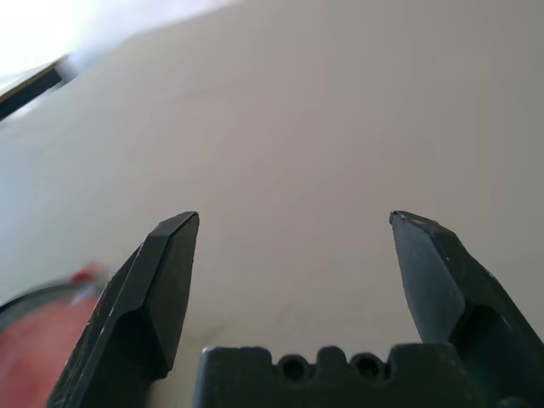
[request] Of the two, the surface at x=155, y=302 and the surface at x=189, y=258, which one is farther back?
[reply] the surface at x=189, y=258
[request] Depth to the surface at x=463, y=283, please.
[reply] around 7.8 cm
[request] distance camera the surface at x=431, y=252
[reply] around 9.1 cm
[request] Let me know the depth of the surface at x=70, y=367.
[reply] around 6.4 cm
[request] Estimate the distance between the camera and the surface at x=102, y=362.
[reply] around 6.5 cm
